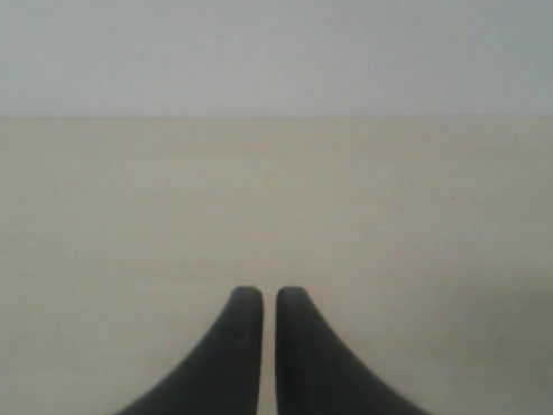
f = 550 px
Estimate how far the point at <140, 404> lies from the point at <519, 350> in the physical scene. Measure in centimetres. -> 34.2
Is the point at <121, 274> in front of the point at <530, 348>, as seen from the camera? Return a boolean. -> false
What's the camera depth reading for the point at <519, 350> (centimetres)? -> 35.7
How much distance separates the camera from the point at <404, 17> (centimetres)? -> 60.6
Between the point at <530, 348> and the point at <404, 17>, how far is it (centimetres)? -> 38.8
